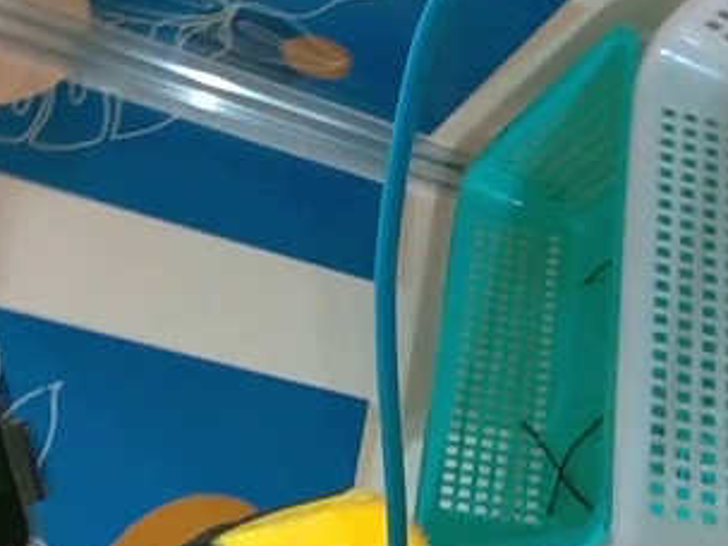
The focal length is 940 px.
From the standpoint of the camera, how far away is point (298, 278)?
2.768 ft

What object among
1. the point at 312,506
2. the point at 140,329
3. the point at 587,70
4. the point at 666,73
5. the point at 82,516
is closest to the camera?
the point at 312,506

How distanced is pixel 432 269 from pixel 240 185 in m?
0.20

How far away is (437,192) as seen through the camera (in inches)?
35.97

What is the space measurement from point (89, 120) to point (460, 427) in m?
0.41

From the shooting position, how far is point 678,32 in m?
0.56

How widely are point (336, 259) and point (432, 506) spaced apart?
0.25 metres

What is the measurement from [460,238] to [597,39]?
0.659ft

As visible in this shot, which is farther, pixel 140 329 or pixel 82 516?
pixel 140 329

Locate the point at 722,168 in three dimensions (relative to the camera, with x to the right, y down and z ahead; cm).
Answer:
(21.4, -6.2, 55.6)

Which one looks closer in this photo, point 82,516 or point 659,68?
point 659,68

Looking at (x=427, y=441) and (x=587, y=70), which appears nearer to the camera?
(x=587, y=70)

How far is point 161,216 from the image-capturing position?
816mm

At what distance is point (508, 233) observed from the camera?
2.670 ft

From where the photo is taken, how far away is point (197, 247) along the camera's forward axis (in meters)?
0.82

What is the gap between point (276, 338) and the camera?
0.82 metres

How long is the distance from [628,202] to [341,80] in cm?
35.0

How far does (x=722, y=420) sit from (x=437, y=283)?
41.9cm

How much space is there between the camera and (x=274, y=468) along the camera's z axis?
791 millimetres

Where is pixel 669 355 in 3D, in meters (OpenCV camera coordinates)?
(0.166, 0.045, 0.506)

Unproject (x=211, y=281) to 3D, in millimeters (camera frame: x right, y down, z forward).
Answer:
(-131, 7, 816)

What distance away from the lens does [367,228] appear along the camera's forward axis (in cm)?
88.1

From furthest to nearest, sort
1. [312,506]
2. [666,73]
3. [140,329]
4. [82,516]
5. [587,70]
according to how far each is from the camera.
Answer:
[140,329]
[82,516]
[587,70]
[666,73]
[312,506]
